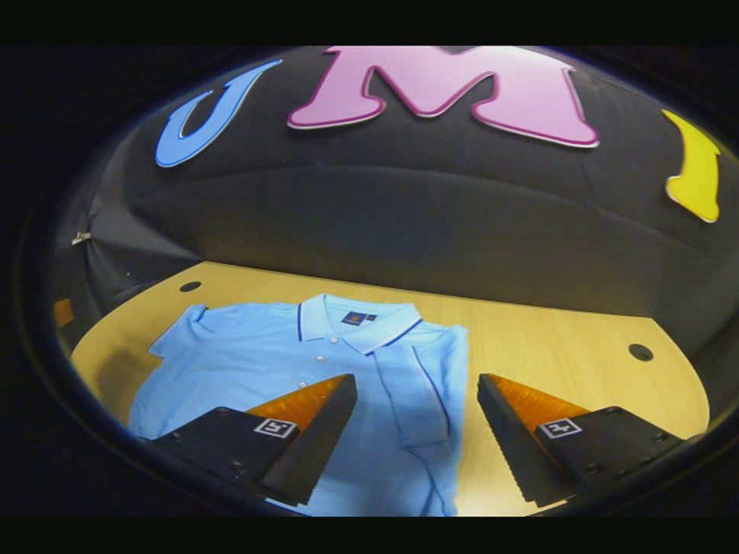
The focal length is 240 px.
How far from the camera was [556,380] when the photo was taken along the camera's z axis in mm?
186

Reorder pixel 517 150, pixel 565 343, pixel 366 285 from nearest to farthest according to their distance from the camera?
1. pixel 517 150
2. pixel 565 343
3. pixel 366 285

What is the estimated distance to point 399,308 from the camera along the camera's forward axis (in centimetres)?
35.1

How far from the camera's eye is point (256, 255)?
46.0cm

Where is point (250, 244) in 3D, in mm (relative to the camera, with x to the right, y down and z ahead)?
(-260, -83, 441)

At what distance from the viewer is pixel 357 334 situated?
29.5 cm

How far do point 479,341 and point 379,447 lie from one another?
0.20 metres

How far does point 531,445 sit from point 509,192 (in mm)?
280

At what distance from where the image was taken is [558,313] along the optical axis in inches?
12.19

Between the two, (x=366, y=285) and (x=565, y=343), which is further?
(x=366, y=285)

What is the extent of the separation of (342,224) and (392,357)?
0.728ft

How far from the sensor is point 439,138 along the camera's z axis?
0.675 feet

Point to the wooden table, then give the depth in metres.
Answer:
[562, 345], 0.240 metres

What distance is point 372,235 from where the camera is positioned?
1.109ft

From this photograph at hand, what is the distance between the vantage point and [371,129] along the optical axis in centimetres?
22.0

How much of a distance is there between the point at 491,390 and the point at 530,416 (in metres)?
0.04

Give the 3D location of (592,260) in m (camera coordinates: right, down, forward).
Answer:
(0.326, -0.040, 0.223)

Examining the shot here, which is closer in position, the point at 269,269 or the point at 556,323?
the point at 556,323

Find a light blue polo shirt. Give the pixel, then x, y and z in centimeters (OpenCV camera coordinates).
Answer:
[254, 369], at (-15.0, 12.2, 23.7)
